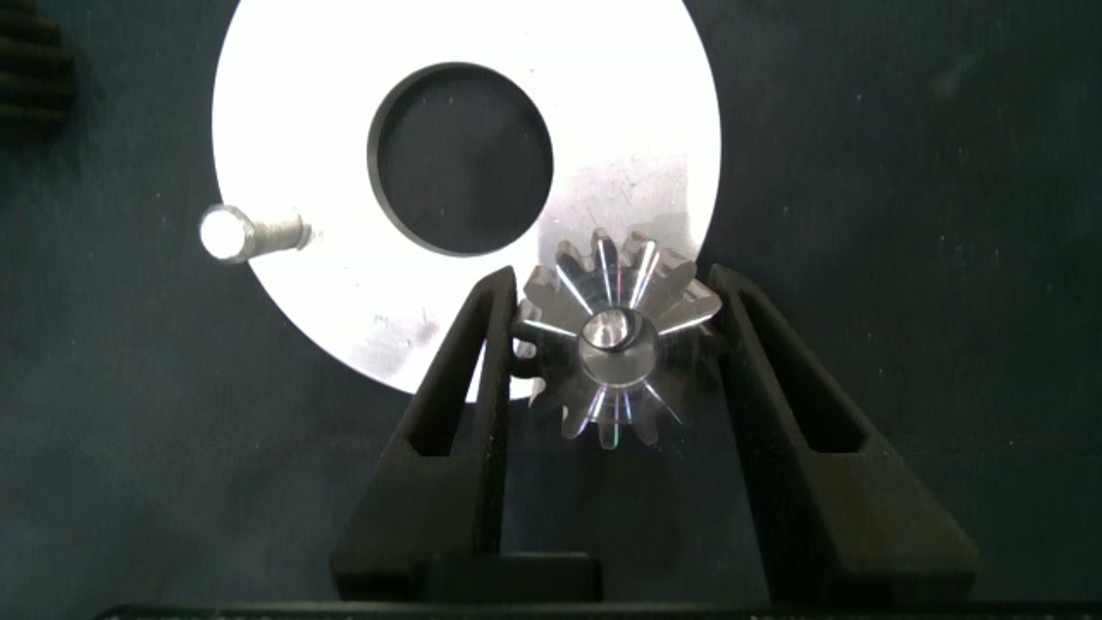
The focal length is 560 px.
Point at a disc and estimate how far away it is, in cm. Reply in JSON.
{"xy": [310, 104], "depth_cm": 14.6}
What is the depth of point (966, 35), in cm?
13.6
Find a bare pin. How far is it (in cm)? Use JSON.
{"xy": [228, 231], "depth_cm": 12.8}
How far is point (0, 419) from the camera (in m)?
0.19
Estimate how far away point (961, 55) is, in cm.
13.8
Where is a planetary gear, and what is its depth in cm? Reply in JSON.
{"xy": [612, 345], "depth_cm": 10.2}
